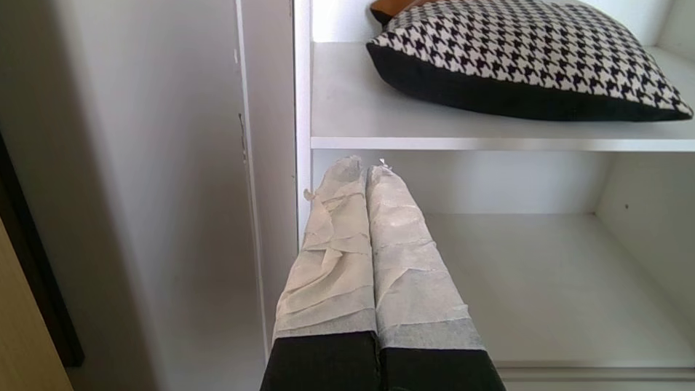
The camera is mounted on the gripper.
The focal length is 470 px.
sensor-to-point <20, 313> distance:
0.238 meters.
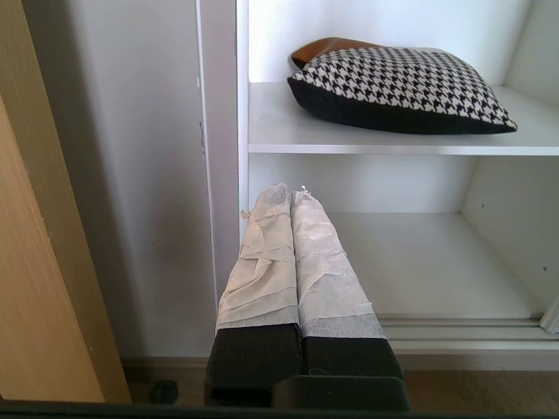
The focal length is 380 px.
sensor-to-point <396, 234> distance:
1.236 meters.
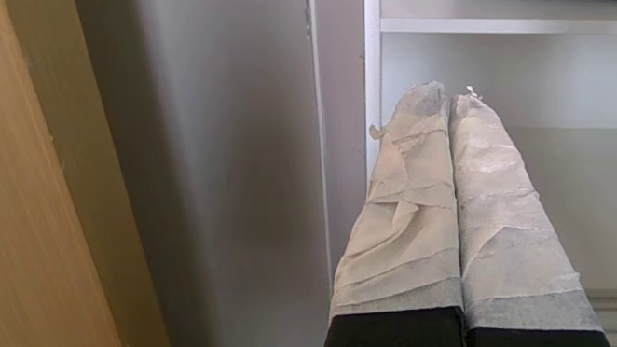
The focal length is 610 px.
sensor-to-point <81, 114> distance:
0.322 meters.
